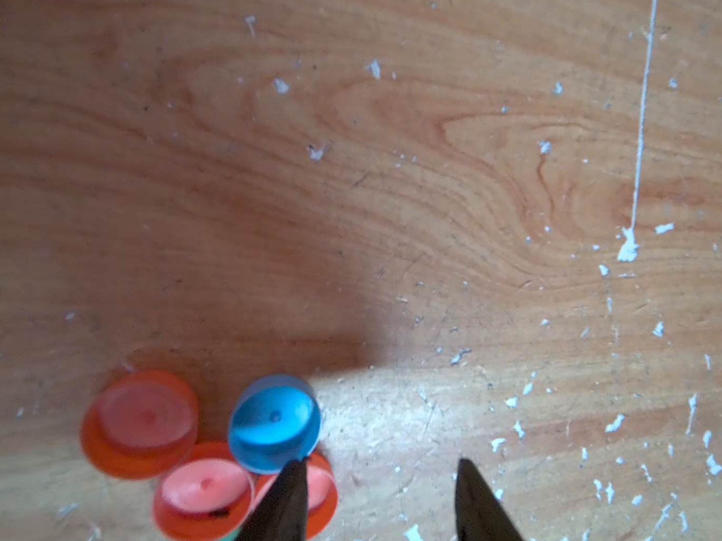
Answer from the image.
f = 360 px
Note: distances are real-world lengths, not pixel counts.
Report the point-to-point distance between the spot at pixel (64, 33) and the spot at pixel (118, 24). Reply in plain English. approx 1.1 centimetres
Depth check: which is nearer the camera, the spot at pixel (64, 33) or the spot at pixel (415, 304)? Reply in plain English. The spot at pixel (64, 33) is nearer.
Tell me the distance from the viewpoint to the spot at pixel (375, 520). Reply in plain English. Around 12.8 centimetres.
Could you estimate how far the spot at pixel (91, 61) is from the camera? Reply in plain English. 8.5 centimetres from the camera.
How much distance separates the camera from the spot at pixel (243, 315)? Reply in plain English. It's roughly 10.3 centimetres from the lens.
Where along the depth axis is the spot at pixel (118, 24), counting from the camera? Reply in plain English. Looks like 8.5 centimetres.
